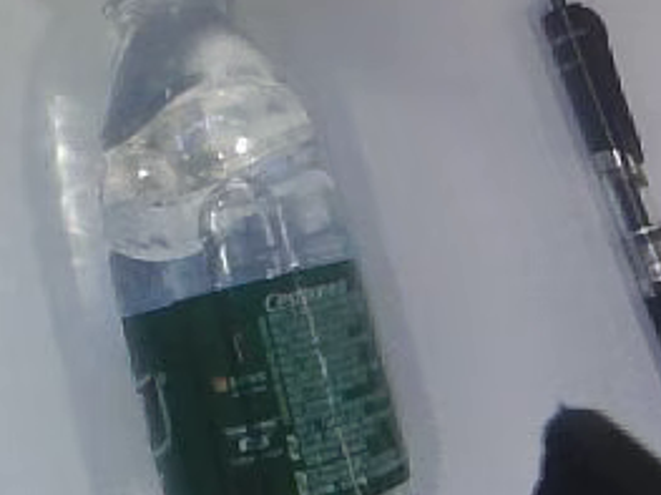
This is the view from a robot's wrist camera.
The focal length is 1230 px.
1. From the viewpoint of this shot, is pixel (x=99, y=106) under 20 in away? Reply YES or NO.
YES
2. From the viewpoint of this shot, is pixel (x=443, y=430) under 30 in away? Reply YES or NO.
YES
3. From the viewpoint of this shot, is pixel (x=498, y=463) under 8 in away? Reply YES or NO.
NO
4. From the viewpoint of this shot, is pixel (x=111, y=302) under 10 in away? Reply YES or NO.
NO
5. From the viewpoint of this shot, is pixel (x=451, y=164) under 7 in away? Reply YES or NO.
NO
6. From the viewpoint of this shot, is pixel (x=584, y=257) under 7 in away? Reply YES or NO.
NO
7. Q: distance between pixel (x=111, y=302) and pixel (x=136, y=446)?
1.5 in
